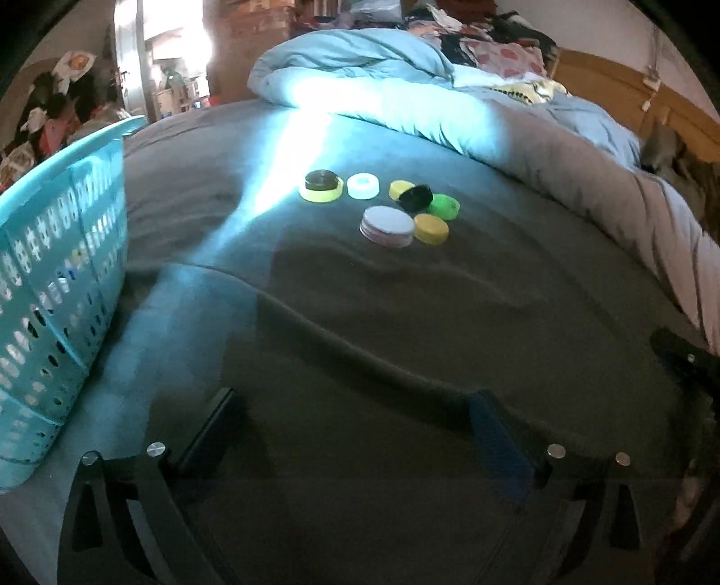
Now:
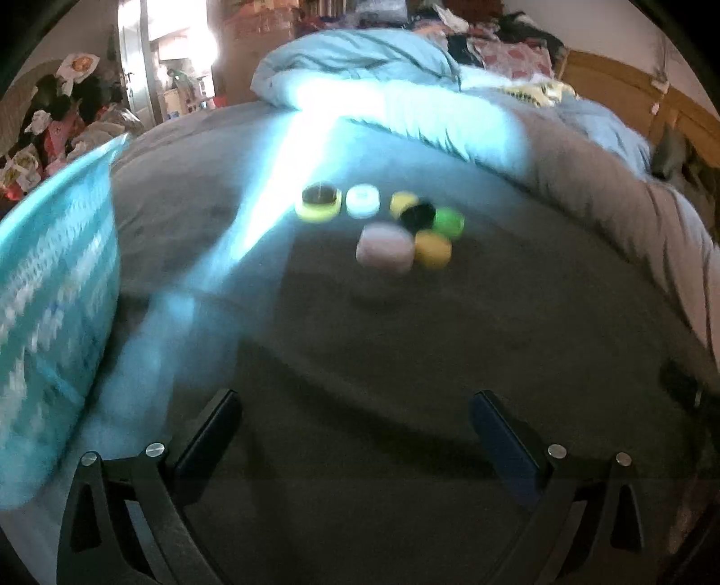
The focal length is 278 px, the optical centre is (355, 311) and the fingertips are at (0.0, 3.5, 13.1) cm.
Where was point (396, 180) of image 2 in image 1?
[394, 170]
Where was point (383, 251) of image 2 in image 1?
[385, 229]
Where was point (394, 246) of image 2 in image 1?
[395, 225]
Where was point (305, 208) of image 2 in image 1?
[308, 191]
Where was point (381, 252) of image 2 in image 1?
[382, 230]
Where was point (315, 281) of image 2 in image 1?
[320, 256]
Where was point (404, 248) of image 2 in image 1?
[404, 227]
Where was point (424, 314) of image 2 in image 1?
[425, 283]
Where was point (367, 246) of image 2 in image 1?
[369, 224]
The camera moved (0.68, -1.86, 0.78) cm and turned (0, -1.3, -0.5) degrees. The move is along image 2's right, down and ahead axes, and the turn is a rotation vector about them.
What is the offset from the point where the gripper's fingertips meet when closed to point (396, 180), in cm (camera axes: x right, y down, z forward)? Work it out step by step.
Match in image 1: (394, 170)
Lens distortion: too large to triangulate
Estimated depth ~ 28.6 cm
Right of the camera ~ 4.7 cm
Down from the camera ~ -14.7 cm
From the fingertips = (right, down, depth) - fingertips = (4.7, -14.7, 28.6) - (0.0, 3.5, 13.1) = (4.7, -18.2, 15.5) cm
Between the fingers? no
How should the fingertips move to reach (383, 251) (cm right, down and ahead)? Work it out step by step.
Match in image 1: (385, 229)
Lens distortion: too large to triangulate
Estimated depth ~ 18.5 cm
Right of the camera = (x - centre x) * depth / focal length = (383 - 355) * 18.5 / 278 = 1.9 cm
Down from the camera = (y - centre y) * depth / focal length = (251 - 311) * 18.5 / 278 = -4.0 cm
From the fingertips = (right, down, depth) - fingertips = (1.9, -4.0, 18.5) - (0.0, 3.5, 13.1) = (1.9, -7.5, 5.4) cm
Between the fingers? no
